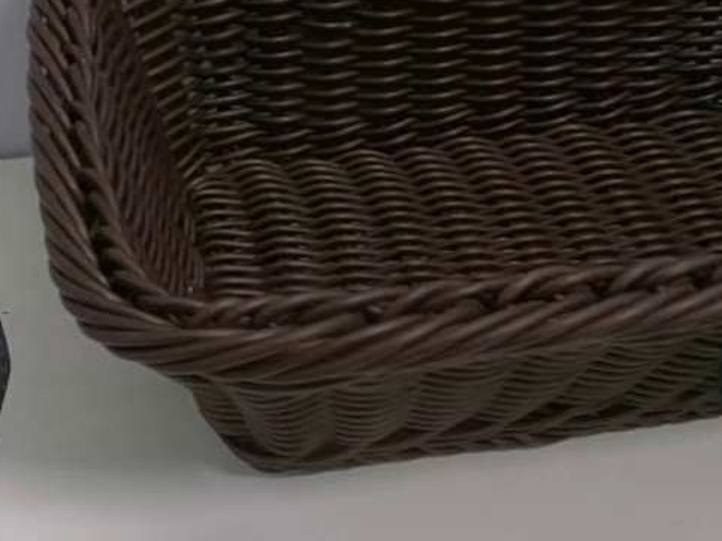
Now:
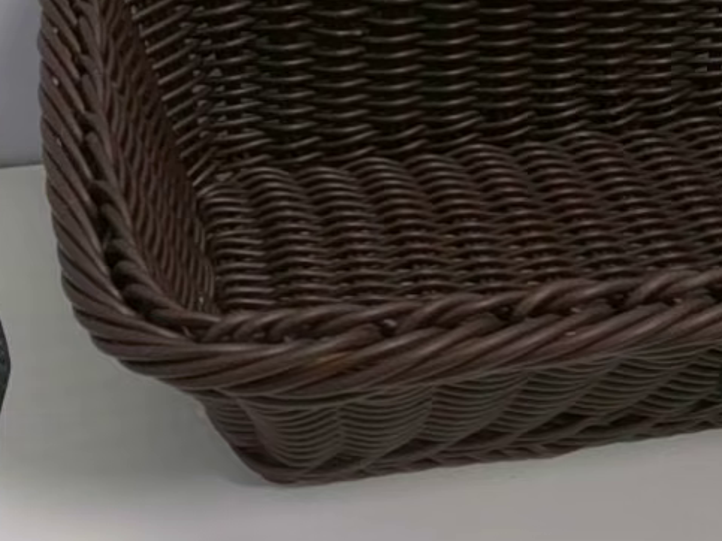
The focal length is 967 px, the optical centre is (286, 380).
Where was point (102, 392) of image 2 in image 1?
[92, 382]
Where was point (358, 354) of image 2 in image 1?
[341, 340]
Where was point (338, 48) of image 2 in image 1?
[328, 40]
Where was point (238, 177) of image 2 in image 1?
[228, 169]
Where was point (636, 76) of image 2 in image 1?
[625, 70]
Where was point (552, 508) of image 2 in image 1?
[539, 498]
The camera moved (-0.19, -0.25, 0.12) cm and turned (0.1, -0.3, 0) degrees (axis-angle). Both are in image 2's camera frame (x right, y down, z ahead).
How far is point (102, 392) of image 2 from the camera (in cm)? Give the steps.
In image 1: (92, 382)
Lens distortion: small
With the camera's turn undone = (92, 382) rotated by (-0.1, 0.3, 0) degrees = (97, 384)
Parallax in y = 384 - 392 = -8 px, too small to triangulate
Estimated depth ≈ 30.5 cm
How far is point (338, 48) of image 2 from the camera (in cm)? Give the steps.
In image 1: (328, 40)
Lens distortion: small
With the camera's turn undone = (328, 40) rotated by (-0.1, 0.3, 0) degrees = (333, 42)
Parallax in y = 42 - 48 = -6 px, too small to triangulate
Estimated depth ≈ 33.0 cm
